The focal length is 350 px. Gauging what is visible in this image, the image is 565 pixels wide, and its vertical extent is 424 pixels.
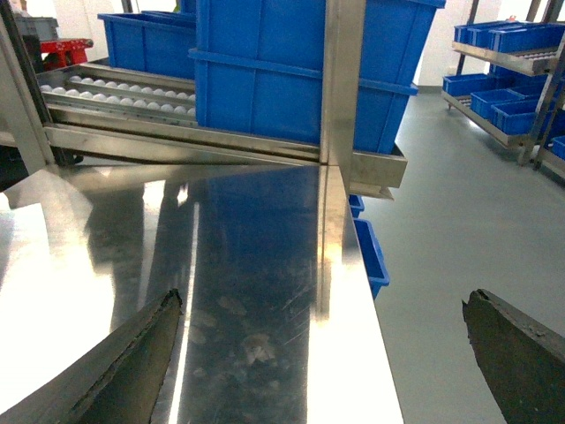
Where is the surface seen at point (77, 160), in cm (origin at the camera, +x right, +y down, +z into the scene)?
(-47.7, -13.3, 78.7)

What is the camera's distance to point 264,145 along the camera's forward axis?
30.32 inches

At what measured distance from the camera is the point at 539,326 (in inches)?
3.14

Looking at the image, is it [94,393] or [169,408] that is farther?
[169,408]

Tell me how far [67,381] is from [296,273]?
0.373 m

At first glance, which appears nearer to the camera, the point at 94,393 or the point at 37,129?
the point at 94,393

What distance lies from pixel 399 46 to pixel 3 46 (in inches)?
28.83

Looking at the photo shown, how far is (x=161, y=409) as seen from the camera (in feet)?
0.932

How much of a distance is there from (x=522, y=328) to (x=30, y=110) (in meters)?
0.875

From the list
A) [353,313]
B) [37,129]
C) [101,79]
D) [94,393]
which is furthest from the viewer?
[101,79]

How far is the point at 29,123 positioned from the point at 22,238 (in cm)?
33.8

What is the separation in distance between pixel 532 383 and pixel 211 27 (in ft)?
2.572

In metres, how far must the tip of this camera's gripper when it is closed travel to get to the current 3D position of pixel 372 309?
0.301

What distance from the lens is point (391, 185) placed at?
813mm

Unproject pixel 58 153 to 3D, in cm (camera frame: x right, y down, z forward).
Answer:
(-50.1, -14.4, 76.0)

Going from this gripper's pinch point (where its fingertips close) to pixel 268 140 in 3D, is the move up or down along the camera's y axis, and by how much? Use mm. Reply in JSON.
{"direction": "up", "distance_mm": 194}

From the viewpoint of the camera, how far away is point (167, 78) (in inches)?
44.93

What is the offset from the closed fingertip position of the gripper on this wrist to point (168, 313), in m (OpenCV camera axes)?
(-0.042, 0.003, -0.006)

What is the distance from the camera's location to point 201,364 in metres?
0.322

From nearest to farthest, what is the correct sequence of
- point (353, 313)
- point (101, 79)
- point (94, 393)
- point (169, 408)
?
1. point (94, 393)
2. point (169, 408)
3. point (353, 313)
4. point (101, 79)

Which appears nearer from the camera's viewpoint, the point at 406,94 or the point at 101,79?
the point at 406,94

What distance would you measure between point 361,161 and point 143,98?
69.0cm

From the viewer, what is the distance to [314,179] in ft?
2.245

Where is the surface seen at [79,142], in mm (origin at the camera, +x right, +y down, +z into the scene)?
(-444, -163, 741)

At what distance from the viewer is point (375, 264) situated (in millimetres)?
1143

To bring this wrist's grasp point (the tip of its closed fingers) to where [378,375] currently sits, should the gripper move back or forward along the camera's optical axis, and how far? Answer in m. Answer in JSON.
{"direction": "forward", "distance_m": 0.210}

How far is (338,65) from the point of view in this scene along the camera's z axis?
2.073 feet
